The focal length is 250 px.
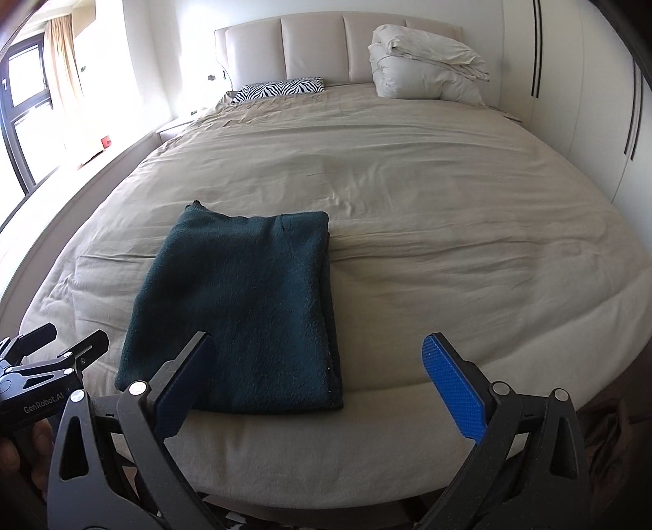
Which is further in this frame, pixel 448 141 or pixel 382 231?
pixel 448 141

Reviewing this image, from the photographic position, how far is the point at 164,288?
0.239 meters

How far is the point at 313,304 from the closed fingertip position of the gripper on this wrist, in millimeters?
91

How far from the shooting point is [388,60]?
0.910 m

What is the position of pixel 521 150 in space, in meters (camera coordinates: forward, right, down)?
(0.557, 0.650, -0.366)

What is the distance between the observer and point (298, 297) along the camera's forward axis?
0.230 meters

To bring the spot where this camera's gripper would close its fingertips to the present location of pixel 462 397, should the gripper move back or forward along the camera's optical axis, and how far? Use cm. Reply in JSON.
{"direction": "back", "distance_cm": 5.9}

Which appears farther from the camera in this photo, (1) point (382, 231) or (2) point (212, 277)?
(1) point (382, 231)

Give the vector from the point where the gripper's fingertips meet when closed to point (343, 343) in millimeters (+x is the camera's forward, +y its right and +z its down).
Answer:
(102, 21, 39)

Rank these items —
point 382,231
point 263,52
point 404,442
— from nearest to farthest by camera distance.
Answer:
point 404,442
point 382,231
point 263,52

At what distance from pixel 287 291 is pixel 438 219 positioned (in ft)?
0.842

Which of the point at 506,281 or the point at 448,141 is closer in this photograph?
the point at 506,281

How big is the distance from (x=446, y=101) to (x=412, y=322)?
4.202 feet

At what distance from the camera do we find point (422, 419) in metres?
0.170

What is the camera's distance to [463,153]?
512 millimetres

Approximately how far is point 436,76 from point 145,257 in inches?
52.60

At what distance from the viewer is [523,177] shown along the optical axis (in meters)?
0.436

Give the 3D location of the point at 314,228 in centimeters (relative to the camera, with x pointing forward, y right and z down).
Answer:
(30.2, -0.7, -4.2)

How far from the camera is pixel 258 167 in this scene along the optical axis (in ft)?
1.687

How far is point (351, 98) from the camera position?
1.042 m

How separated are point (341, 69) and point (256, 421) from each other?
185.1 centimetres

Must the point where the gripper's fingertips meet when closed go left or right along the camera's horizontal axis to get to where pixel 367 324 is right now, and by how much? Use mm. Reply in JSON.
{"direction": "right", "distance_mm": 47}

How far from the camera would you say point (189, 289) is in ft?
0.806

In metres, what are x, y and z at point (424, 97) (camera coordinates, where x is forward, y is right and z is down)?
(0.981, 0.522, -0.833)

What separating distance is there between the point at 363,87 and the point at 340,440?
1.668 m

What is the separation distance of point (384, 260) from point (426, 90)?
1144mm

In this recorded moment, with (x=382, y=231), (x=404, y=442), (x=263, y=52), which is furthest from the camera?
(x=263, y=52)
